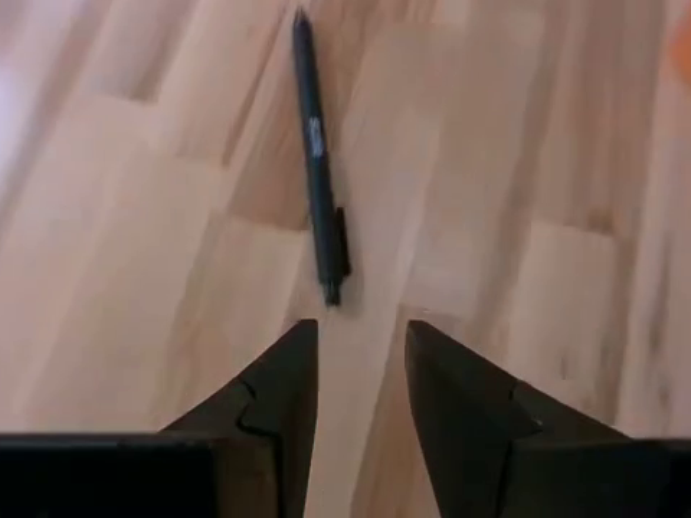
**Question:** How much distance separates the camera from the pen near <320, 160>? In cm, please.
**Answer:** About 20.0 cm

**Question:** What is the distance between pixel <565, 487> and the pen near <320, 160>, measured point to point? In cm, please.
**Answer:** About 16.8 cm

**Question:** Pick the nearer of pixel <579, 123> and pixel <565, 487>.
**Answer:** Pixel <565, 487>

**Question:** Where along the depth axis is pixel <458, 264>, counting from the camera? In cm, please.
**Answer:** About 19.2 cm

